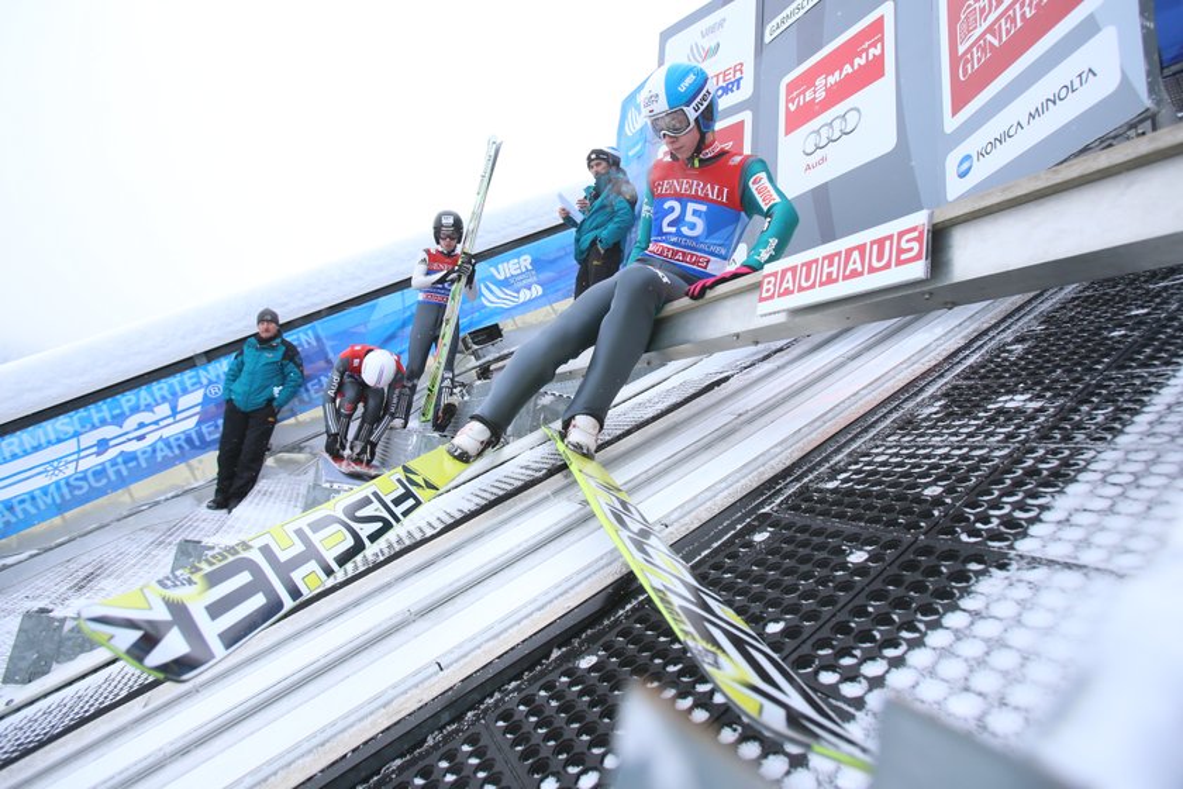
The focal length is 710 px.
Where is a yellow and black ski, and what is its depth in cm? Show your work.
Location: (259, 576)
Edge pixels: (116, 653), (465, 464)
Size in pixels = sqrt((465 - 116)^2 + (653 - 464)^2) = 397 px
Actual size: about 114.3 cm
Depth = focal length * actual size / size in pixels = 710 * 114.3 / 397 = 204.4 cm
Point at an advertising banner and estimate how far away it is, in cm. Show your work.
Location: (849, 265)
Edge pixels: (758, 297), (930, 237)
Size in pixels = sqrt((930 - 758)^2 + (297 - 237)^2) = 182 px
Actual size: about 57.3 cm
Depth = focal length * actual size / size in pixels = 710 * 57.3 / 182 = 223.5 cm
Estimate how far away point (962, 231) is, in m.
2.006
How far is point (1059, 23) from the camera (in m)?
3.196
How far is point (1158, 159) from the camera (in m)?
1.624
